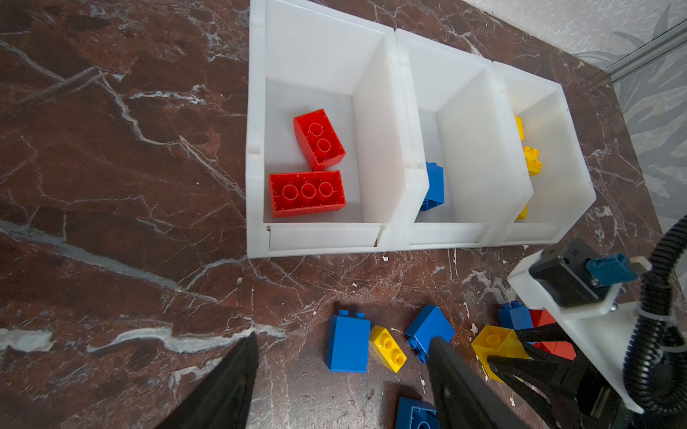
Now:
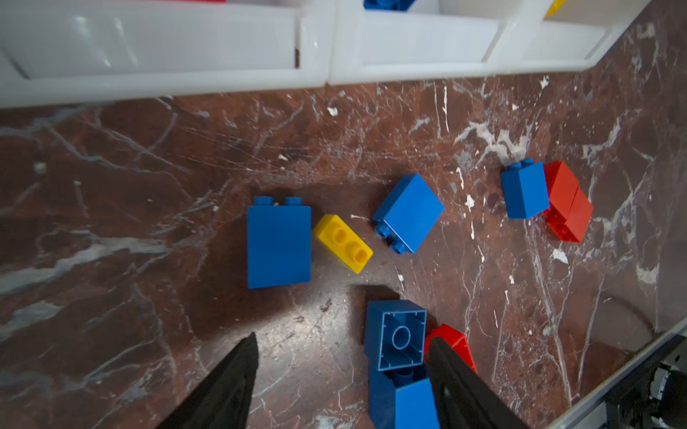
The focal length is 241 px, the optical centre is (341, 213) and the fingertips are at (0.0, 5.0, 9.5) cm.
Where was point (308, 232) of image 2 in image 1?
[368, 337]
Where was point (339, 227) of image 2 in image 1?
[388, 337]
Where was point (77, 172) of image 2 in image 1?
[254, 284]
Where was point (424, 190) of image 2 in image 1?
[441, 316]
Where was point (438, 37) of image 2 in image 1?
[450, 232]
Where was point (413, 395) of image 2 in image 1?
out of view
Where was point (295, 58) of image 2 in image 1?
[375, 243]
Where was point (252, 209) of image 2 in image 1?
[337, 317]
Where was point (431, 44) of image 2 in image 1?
[446, 235]
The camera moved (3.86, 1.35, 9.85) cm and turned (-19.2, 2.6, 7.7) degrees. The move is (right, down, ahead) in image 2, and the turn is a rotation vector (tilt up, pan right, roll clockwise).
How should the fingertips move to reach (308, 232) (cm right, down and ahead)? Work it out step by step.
Same point in image 1: (368, 337)
Lens distortion: small
Without the rotation = (368, 337) rotated by (19.2, -2.6, -7.7) degrees = (364, 243)
Shift in x = 364 - 308 = 56 px
Pixels from centre = 364 - 341 = 23 px
Depth = (focal length × move right - pixels from centre × move ahead) / shift = (241 × 3.86 - 23 × 9.85) / 56 = (930.26 - 226.55) / 56 = 703.71 / 56 = 12.6 cm
Right of the camera = (x - centre x) × depth / focal length = (308 - 341) × 12.6 / 241 = -1.7 cm
Down from the camera = (y - centre y) × depth / focal length = (232 - 213) × 12.6 / 241 = 1.0 cm
Offset = (right, down, depth) - fingertips = (-1.7, 1.0, 12.6) - (0.0, 5.0, 9.5) = (-1.7, -4.0, 3.1) cm
Between the fingers? no
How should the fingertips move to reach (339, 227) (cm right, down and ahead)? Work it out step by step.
Same point in image 1: (388, 337)
Lens distortion: small
Without the rotation = (388, 337) rotated by (19.2, -2.6, -7.7) degrees = (382, 241)
Shift in x = 382 - 339 = 43 px
Pixels from centre = 382 - 341 = 41 px
Depth = (focal length × move right - pixels from centre × move ahead) / shift = (241 × 3.86 - 41 × 9.85) / 43 = (930.26 - 403.85) / 43 = 526.41 / 43 = 12.2 cm
Right of the camera = (x - centre x) × depth / focal length = (339 - 341) × 12.2 / 241 = -0.1 cm
Down from the camera = (y - centre y) × depth / focal length = (227 - 213) × 12.2 / 241 = 0.7 cm
Offset = (right, down, depth) - fingertips = (-0.1, 0.7, 12.2) - (0.0, 5.0, 9.5) = (-0.1, -4.3, 2.7) cm
Between the fingers? no
